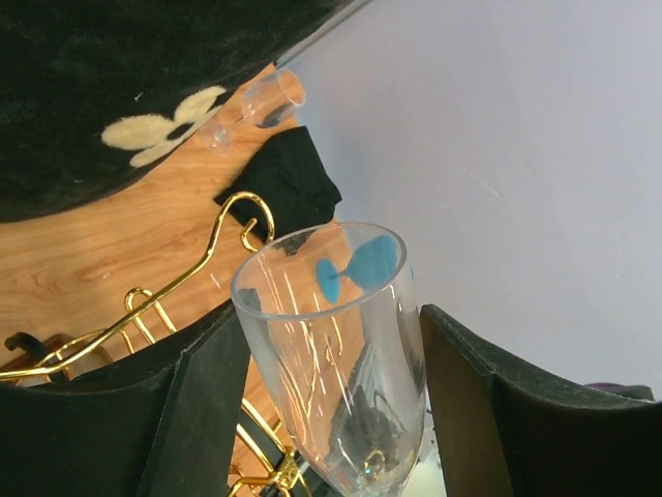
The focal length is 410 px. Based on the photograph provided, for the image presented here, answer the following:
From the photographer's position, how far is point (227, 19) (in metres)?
0.216

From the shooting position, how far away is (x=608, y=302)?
74.8 cm

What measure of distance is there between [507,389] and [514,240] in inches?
31.54

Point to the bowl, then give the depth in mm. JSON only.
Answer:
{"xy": [331, 352], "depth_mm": 106}

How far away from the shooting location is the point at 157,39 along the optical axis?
8.21 inches

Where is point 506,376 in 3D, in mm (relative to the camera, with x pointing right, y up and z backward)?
(32, -23, -76)

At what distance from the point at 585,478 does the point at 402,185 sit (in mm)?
856

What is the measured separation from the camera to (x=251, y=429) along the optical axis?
0.239 m

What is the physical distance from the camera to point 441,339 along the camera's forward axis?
10.4cm

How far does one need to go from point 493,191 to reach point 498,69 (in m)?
0.221

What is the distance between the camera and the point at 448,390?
0.098m

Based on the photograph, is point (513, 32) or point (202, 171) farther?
point (513, 32)

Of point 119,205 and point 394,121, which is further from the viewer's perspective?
point 394,121

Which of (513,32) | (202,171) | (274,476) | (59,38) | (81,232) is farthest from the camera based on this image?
(513,32)

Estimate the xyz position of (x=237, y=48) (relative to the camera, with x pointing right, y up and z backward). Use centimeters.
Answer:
(-6.0, 12.3, -24.2)

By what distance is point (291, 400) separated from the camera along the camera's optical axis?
0.116 metres

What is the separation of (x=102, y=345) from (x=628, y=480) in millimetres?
509

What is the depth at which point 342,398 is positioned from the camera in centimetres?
11.3
